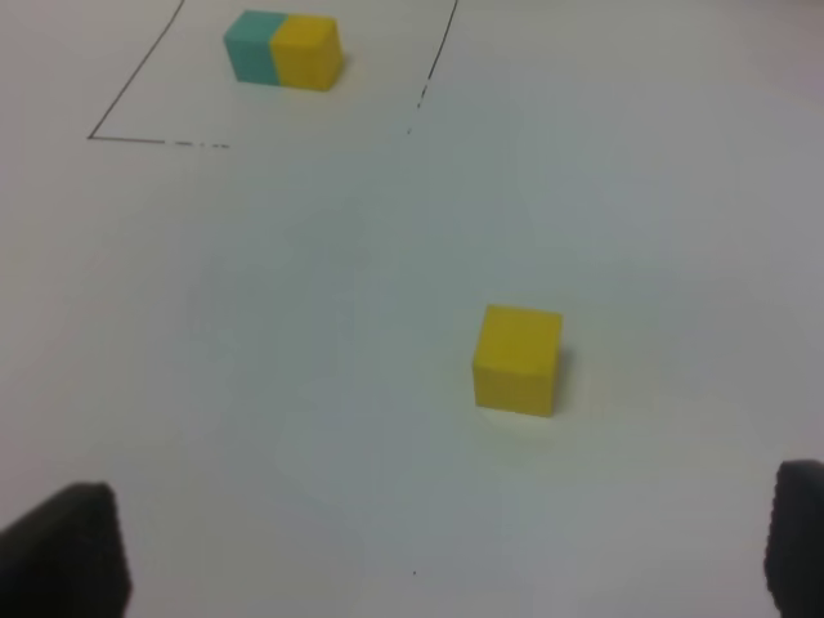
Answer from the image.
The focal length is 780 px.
Q1. find the forward offset of the yellow block located at (519, 341) from the fingertips along the gripper's axis
Options: 853 millimetres | 466 millimetres | 254 millimetres | 139 millimetres
A1. 254 millimetres

Q2. Left or right: where is the yellow block located at (519, 341) relative to the jaws?
Options: right | left
A2. right

